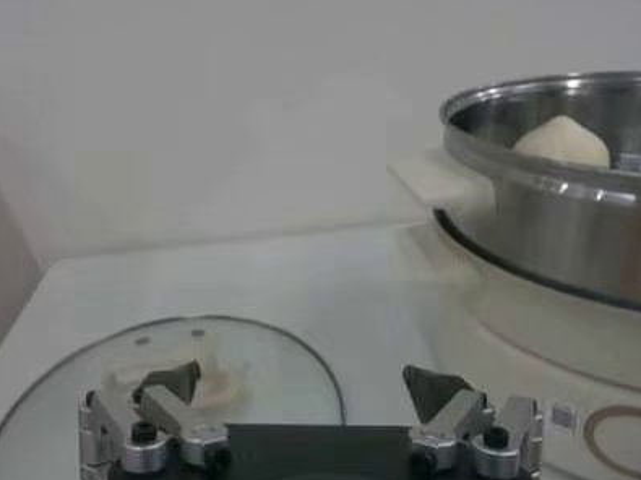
From the viewpoint of this photo, point x=602, y=51 is 68.3 cm away.
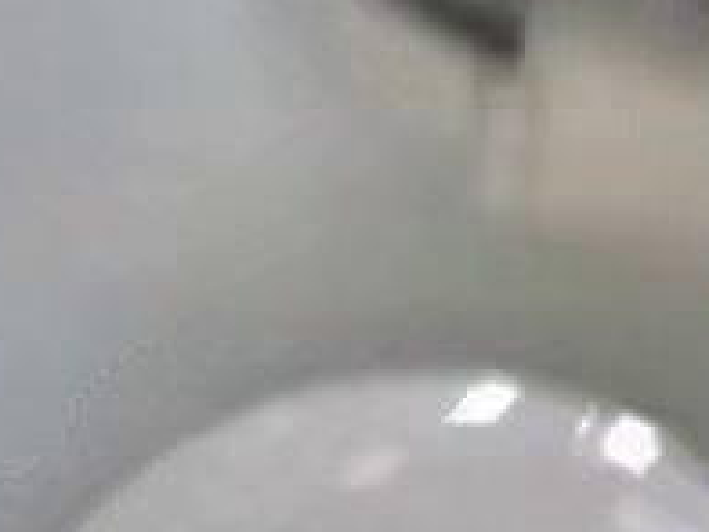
From the viewpoint of this photo, point x=273, y=23 is 45.8 cm away.
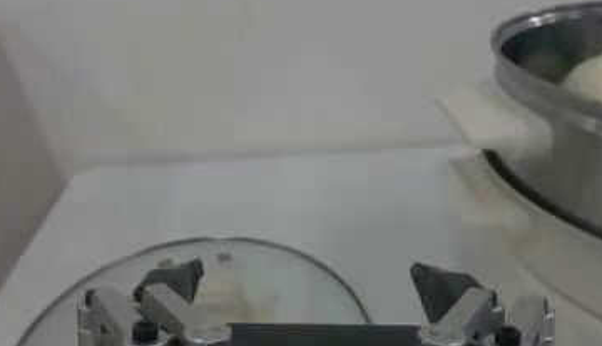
From the viewpoint of this photo, point x=328, y=151 is 71.5 cm away.
